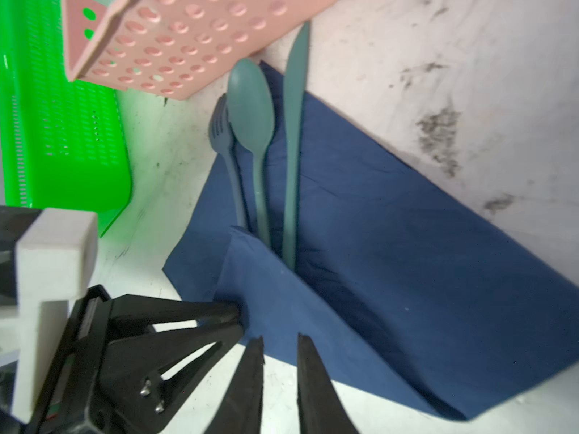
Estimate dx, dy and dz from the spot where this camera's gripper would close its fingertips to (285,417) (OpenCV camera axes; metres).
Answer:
(0.003, 0.078, 0.071)

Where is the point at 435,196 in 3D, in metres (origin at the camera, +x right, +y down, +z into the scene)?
(0.062, -0.008, 0.108)

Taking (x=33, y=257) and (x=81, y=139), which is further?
(x=81, y=139)

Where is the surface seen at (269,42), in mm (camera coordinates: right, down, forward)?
(-13, -104, 151)

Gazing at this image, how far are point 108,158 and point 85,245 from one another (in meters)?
0.227

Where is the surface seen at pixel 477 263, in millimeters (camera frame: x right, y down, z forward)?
(74, 17, 101)

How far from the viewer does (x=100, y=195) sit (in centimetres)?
26.4

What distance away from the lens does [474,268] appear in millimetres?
102

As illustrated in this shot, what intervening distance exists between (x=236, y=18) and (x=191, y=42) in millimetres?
32

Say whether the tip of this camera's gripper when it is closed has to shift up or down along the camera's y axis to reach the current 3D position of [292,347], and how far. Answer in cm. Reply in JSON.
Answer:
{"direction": "down", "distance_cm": 2.8}

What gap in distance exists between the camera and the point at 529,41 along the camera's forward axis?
0.090m

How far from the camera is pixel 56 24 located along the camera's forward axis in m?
0.260

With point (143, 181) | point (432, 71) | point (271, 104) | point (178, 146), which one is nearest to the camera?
point (432, 71)

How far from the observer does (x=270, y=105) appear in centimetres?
14.5

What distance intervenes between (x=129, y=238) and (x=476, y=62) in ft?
1.198

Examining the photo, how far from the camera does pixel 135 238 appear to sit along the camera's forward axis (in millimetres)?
299

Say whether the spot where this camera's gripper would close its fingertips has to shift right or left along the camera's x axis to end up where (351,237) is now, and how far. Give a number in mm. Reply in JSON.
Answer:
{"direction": "right", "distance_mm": 38}

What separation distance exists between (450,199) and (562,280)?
0.041 meters

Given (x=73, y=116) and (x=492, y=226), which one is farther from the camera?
(x=73, y=116)

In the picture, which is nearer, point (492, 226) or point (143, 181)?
point (492, 226)

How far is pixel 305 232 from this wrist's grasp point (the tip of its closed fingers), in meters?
0.067

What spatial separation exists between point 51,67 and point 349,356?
37.2 cm

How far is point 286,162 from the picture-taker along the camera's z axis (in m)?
0.154

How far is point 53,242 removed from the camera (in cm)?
8.8

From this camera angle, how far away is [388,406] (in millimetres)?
126

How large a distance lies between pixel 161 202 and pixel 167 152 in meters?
0.050

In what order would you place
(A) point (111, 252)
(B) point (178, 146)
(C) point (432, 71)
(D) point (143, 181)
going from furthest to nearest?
(A) point (111, 252), (D) point (143, 181), (B) point (178, 146), (C) point (432, 71)
